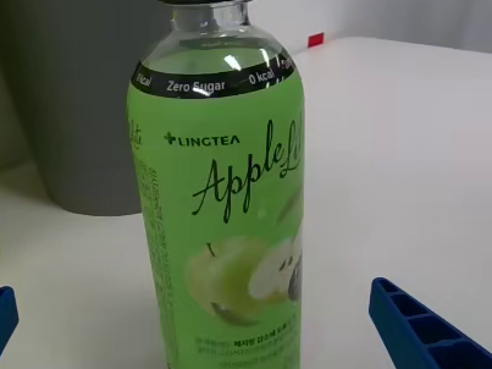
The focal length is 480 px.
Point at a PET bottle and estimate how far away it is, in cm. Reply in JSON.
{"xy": [221, 194], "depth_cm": 15.6}
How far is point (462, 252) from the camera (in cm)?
31.1
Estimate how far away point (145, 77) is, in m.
0.156
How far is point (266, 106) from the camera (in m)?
0.147
